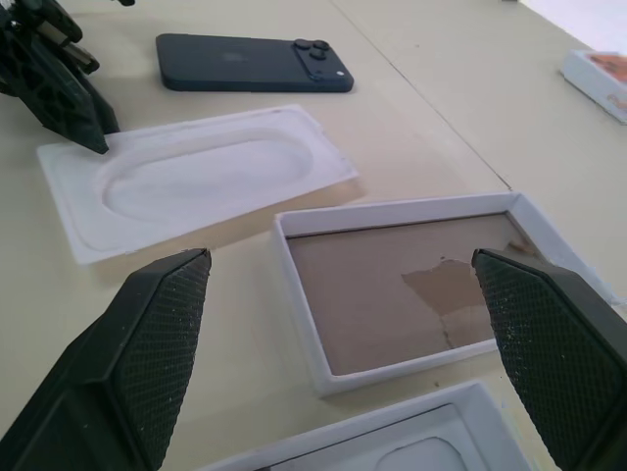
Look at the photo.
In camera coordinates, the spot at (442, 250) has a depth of 0.252 m.
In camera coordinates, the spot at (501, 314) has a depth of 0.089 m.
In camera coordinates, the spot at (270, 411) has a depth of 0.167 m.
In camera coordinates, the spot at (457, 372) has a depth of 0.197 m.
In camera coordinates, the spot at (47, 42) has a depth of 0.219 m.
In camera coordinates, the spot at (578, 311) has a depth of 0.065 m.
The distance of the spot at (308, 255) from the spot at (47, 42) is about 0.193 m.
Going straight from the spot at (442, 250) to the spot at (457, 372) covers 0.082 m.
